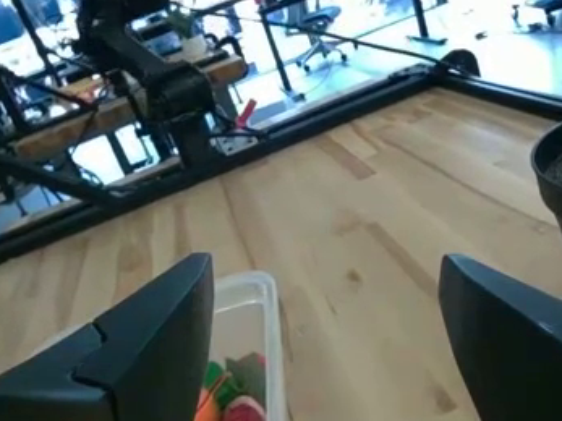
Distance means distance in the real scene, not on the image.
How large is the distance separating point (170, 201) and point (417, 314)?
445mm

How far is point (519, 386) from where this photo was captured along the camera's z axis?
80 mm

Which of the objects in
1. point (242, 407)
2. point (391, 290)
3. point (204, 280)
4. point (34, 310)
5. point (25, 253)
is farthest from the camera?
point (25, 253)

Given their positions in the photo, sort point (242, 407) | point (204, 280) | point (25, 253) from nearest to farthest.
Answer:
1. point (204, 280)
2. point (242, 407)
3. point (25, 253)

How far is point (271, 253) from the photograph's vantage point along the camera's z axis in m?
0.499

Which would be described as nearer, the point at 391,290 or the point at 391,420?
the point at 391,420

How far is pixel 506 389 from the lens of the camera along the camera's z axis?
8.3 centimetres

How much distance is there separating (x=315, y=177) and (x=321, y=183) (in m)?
0.029

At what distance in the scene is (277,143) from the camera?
760 mm

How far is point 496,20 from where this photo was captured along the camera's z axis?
3.875 meters

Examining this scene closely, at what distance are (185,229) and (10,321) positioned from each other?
0.667 ft

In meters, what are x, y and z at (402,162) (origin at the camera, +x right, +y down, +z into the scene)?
(0.134, -0.053, 0.578)

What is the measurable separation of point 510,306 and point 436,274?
1.047ft

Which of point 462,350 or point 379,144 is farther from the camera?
point 379,144

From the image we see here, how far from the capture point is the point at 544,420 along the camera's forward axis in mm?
74

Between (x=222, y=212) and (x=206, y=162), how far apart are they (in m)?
0.148

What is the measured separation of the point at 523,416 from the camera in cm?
7.9

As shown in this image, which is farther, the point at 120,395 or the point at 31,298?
the point at 31,298

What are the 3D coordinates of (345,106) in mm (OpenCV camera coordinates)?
(96, -155, 775)

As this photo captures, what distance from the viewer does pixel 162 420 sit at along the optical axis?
75 mm

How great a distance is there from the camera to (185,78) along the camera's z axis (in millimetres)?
698

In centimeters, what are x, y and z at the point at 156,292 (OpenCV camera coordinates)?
(-2.0, 1.3, 8.6)

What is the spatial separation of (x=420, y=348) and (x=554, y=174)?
131mm
